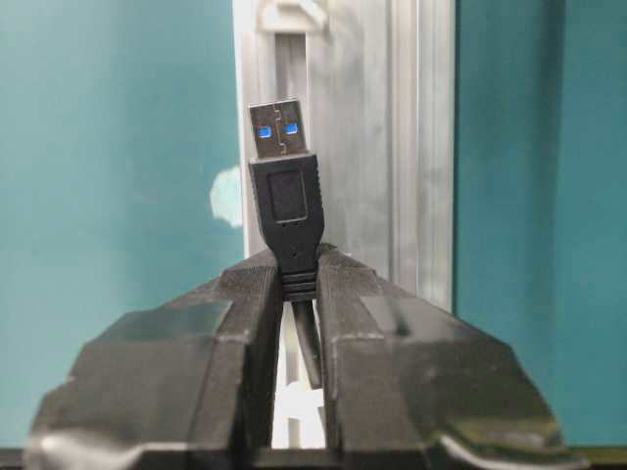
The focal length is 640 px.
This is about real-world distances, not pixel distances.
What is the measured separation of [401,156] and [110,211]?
93 mm

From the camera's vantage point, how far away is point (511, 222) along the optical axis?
0.701ft

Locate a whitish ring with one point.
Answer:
[292, 15]

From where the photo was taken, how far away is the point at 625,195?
21.5 cm

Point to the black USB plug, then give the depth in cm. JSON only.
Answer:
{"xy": [285, 187], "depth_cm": 14.2}

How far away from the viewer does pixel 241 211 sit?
0.205 metres

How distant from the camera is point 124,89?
198 mm

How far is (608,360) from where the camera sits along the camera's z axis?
225 millimetres

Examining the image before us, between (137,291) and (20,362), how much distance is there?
4.6 centimetres

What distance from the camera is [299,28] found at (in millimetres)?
179

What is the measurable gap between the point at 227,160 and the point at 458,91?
3.06 inches

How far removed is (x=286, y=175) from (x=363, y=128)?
0.052m

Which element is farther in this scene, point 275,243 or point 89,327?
point 89,327

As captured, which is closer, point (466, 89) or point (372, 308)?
point (372, 308)

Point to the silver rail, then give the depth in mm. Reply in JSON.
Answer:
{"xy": [421, 147], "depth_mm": 184}

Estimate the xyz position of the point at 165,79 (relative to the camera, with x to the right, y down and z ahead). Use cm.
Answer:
(-4.5, -5.1, 19.8)

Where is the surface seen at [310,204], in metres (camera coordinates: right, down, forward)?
(0.000, -0.009, 0.143)

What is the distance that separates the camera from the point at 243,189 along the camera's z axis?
0.199 m

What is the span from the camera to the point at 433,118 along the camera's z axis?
0.182 metres

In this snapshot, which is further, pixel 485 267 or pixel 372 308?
pixel 485 267
